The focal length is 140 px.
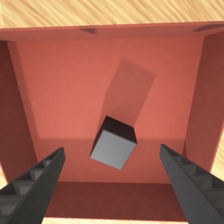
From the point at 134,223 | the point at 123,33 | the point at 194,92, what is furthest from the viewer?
the point at 134,223

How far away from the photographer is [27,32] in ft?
0.38

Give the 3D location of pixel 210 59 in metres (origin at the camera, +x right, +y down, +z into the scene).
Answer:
(0.106, -0.057, 0.148)

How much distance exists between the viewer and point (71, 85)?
18.5cm

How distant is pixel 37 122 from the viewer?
8.14 inches

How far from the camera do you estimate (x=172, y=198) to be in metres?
0.21

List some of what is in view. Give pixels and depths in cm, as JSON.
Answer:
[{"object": "block", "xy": [114, 143], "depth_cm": 16.2}, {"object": "bin", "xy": [122, 86], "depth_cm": 18.3}]

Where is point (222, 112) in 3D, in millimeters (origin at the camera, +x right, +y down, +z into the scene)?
(106, 1, 132)

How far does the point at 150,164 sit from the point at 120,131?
9.9cm

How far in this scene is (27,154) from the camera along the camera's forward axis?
208 mm

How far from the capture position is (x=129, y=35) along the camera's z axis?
0.14 metres

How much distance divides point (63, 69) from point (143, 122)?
0.432 ft

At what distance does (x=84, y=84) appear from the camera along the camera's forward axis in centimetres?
18.4

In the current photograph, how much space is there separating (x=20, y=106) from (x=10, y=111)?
21 mm

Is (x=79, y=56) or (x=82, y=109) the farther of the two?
(x=82, y=109)

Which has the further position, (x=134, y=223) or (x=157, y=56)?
(x=134, y=223)

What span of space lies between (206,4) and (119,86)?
131 mm

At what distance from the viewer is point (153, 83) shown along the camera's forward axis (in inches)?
7.08
